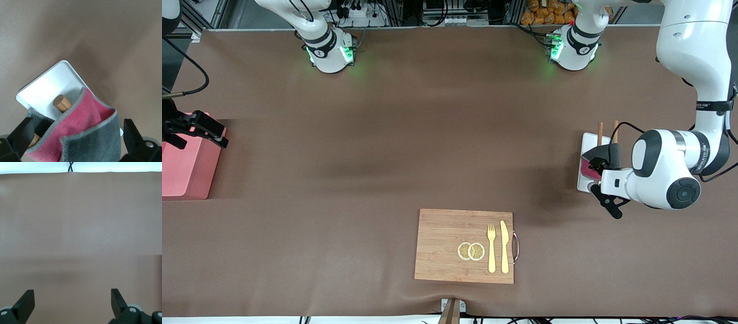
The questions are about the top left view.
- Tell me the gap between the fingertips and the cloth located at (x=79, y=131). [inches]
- 0.2 in.
